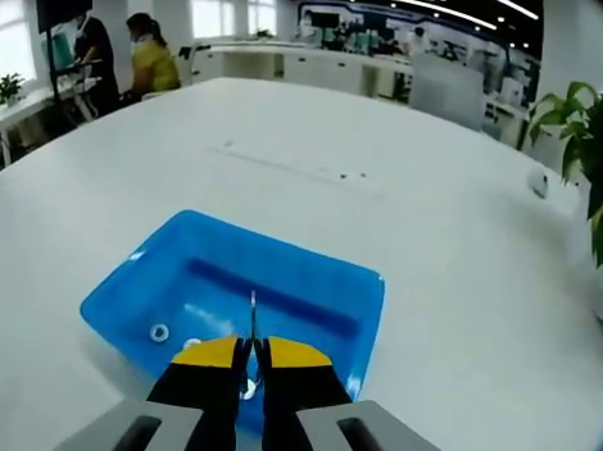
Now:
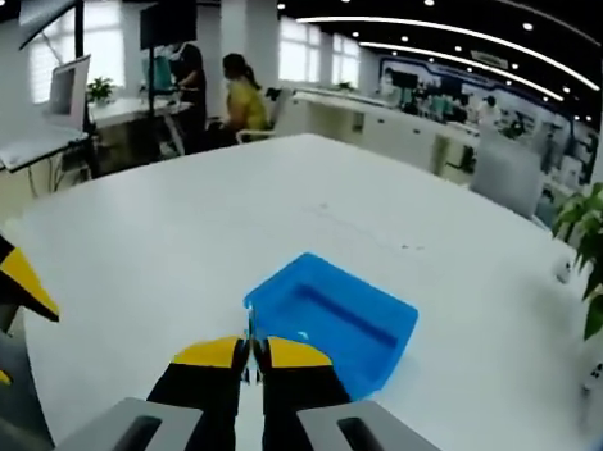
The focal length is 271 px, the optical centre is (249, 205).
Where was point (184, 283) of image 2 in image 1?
[48, 285]
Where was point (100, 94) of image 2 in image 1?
[10, 92]
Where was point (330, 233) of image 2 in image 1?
[239, 176]
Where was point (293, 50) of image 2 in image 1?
[205, 7]
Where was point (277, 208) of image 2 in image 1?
[171, 159]
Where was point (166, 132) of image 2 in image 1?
[77, 114]
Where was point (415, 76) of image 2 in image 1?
[335, 15]
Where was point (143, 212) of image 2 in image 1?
[20, 202]
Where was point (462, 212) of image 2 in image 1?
[410, 130]
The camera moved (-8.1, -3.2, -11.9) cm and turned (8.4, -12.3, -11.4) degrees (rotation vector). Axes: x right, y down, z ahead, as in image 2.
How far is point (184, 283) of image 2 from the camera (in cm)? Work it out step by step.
Same point in image 1: (48, 285)
Lens distortion: too large to triangulate
Estimated depth ≈ 35.9 cm
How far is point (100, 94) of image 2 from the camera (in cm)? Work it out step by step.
Same point in image 1: (10, 92)
Lens distortion: too large to triangulate
Estimated depth ≈ 251.9 cm
